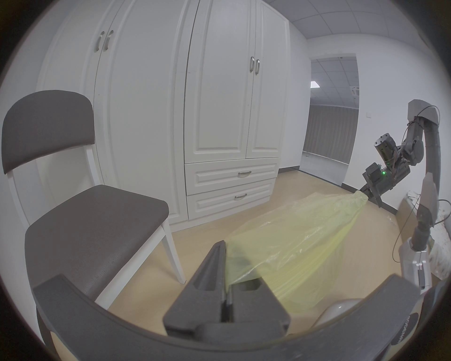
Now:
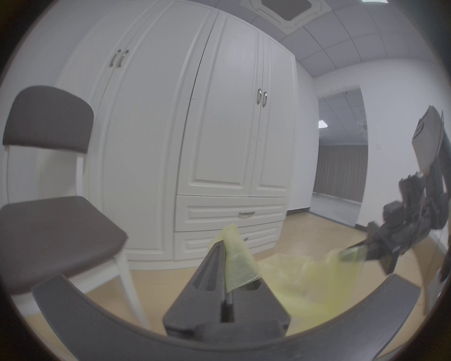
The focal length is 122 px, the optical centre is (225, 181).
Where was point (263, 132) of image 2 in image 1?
[256, 99]
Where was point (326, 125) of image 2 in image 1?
[318, 86]
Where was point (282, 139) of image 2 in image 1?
[274, 104]
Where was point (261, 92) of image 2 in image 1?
[253, 60]
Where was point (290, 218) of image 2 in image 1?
[281, 176]
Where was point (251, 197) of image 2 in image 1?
[247, 158]
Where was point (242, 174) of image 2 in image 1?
[239, 139]
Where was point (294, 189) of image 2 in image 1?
[285, 149]
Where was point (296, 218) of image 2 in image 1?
[287, 175]
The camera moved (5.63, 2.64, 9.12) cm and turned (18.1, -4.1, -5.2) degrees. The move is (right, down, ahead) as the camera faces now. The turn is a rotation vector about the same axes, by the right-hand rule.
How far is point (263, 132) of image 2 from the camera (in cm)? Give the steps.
In image 1: (256, 99)
Lens distortion: too large to triangulate
Estimated depth ≈ 67.8 cm
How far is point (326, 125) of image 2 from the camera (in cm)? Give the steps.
In image 1: (318, 86)
Lens distortion: too large to triangulate
Estimated depth ≈ 366.8 cm
